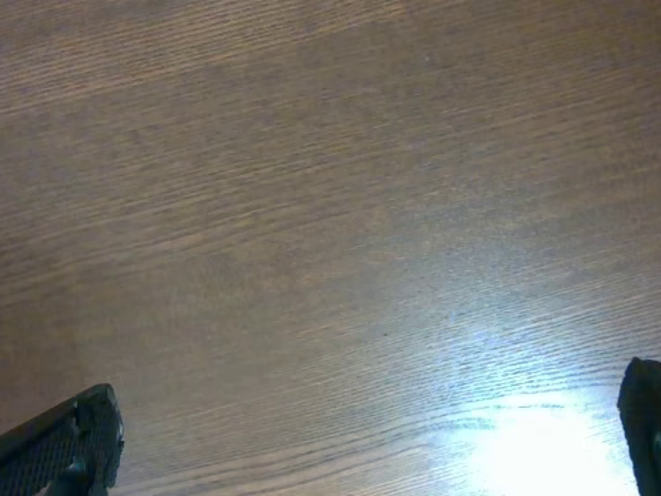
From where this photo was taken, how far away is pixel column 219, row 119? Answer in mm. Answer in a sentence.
The distance from the camera to pixel column 219, row 119 is 262 millimeters.
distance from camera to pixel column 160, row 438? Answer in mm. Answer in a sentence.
Pixel column 160, row 438 appears at a camera distance of 290 millimeters.
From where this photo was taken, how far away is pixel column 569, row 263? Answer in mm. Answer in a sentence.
The distance between the lens and pixel column 569, row 263 is 290 millimeters.
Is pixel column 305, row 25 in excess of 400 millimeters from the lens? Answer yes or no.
no
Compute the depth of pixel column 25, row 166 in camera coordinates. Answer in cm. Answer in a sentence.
Pixel column 25, row 166 is at a depth of 25.9 centimeters.
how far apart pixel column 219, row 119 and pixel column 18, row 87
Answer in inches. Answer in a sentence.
The real-world distance between pixel column 219, row 119 and pixel column 18, row 87 is approximately 4.4 inches.
